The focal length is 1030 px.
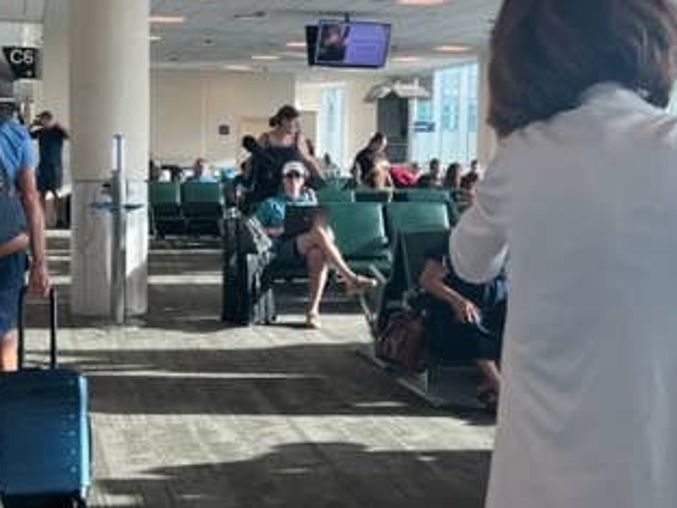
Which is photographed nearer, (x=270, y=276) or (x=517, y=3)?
(x=517, y=3)

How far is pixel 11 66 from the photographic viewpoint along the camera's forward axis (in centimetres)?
1921

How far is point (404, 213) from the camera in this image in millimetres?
7739

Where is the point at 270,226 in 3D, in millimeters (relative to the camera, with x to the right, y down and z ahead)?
(-556, -222, 8334)

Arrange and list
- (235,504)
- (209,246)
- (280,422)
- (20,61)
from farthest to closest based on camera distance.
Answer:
1. (20,61)
2. (209,246)
3. (280,422)
4. (235,504)

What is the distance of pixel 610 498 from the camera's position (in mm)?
1157

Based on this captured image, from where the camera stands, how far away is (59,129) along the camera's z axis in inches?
477

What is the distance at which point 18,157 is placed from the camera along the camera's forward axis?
13.0 feet

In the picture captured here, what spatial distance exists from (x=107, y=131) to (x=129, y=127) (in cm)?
19

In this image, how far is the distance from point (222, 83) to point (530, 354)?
106ft

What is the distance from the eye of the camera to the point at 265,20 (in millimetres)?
18545

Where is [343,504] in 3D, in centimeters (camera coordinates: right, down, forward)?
(2, 96, 406)

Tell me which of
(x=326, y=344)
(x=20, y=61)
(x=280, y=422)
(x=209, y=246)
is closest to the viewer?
(x=280, y=422)

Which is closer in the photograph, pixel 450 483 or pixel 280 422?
pixel 450 483

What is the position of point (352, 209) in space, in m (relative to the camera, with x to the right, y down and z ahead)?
(0.11, -0.36, 8.38)

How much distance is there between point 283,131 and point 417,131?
2499 cm

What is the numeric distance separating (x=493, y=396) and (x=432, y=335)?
1.50ft

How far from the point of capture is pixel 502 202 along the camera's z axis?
127cm

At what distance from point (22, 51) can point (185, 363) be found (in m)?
14.1

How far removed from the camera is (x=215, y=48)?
2439cm

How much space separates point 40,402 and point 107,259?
4.80 metres

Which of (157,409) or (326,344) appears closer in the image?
(157,409)

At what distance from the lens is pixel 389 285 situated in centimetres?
604
